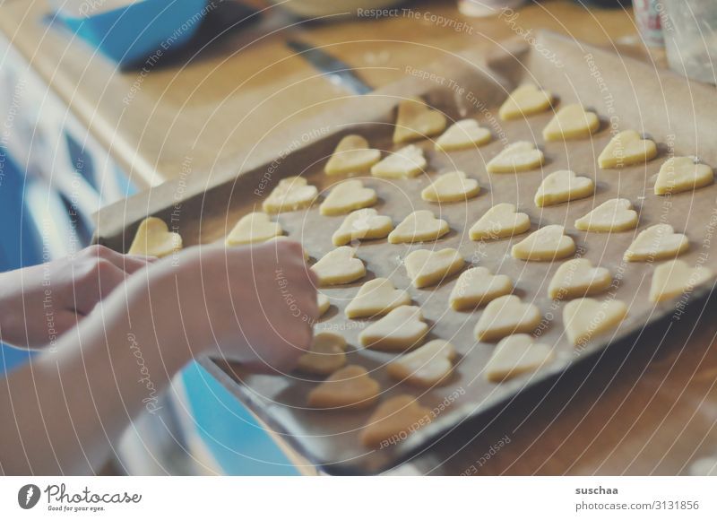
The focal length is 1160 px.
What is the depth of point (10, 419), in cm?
80.7
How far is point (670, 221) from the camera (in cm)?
82.9
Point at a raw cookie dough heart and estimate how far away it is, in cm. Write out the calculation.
Position in the image: (516, 358)
Edge pixels: (484, 372), (549, 345)
Apparent size = √((549 - 484)² + (372 - 345)²) = 70 px
Actual size ≈ 4.5 cm
Distance = focal length × actual size / apparent size = 1160 × 4.5 / 70 = 74.6 cm
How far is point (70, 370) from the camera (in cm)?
78.2
